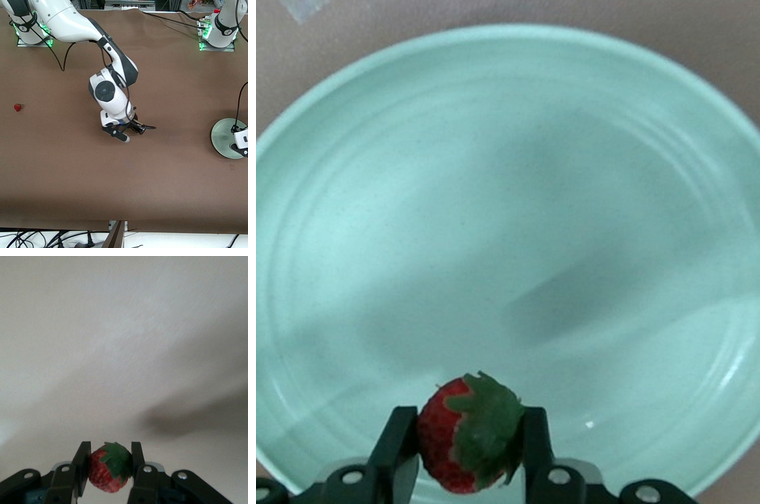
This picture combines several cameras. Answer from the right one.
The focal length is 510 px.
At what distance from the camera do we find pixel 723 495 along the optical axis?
243 millimetres

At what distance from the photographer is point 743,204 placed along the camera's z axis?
0.543 ft

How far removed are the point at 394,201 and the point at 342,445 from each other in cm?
9.7

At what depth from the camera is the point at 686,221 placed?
17.5cm

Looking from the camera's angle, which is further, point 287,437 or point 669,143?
point 287,437

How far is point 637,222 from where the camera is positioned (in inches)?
6.95

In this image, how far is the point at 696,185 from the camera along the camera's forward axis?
6.58 inches

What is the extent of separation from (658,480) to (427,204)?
0.11 m

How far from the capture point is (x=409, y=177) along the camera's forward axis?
0.17 metres

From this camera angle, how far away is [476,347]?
19.2 cm

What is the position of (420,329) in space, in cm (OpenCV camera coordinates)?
(-3.2, 2.8, 18.7)

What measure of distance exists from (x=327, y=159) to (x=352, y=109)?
0.71 inches

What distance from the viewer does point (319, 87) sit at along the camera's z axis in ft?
0.46

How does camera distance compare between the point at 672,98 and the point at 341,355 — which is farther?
the point at 341,355

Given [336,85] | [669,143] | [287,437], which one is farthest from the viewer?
[287,437]

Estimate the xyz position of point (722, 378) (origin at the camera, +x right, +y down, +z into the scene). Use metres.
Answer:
(0.082, 0.048, 0.196)

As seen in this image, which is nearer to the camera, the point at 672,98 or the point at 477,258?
the point at 672,98

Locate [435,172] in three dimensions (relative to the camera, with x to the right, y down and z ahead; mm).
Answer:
(-24, -26, 165)

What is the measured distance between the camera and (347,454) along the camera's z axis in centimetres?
19.4

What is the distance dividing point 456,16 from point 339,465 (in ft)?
0.42

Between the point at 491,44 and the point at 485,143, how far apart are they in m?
0.03

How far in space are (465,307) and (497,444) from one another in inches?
2.24

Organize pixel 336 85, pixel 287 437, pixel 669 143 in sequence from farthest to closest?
1. pixel 287 437
2. pixel 669 143
3. pixel 336 85
